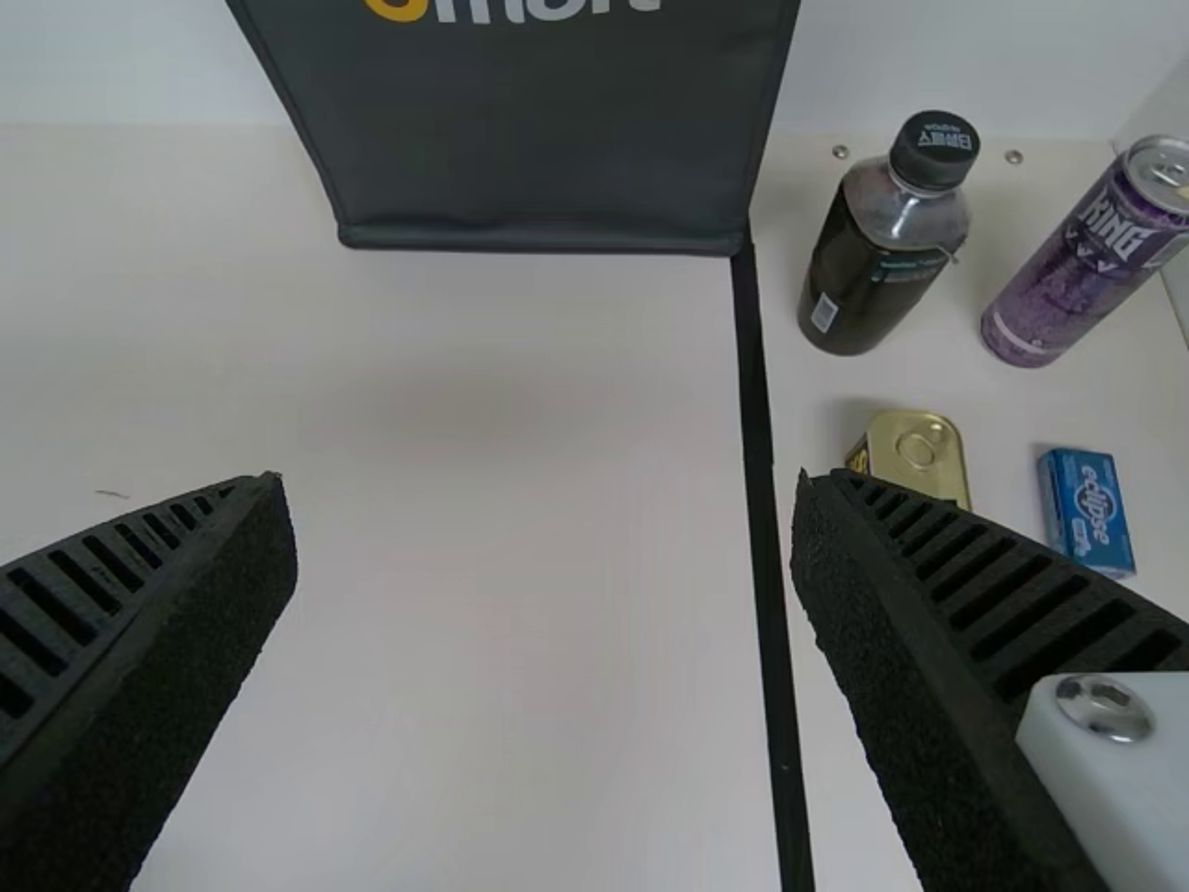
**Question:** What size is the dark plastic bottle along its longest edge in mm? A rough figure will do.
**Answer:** ~162 millimeters

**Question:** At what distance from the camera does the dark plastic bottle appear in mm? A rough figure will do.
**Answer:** ~393 millimeters

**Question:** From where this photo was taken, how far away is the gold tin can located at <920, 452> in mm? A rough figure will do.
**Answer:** ~425 millimeters

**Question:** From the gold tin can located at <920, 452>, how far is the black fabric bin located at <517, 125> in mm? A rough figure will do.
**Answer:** ~310 millimeters

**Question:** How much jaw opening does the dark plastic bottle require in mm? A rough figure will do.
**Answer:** ~74 millimeters

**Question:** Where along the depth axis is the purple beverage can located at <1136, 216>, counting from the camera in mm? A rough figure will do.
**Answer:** ~376 millimeters

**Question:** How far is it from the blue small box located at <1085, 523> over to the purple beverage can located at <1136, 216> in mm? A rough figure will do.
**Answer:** ~178 millimeters

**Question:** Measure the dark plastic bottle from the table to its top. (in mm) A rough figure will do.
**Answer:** ~165 millimeters

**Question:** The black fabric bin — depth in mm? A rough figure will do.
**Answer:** ~441 millimeters

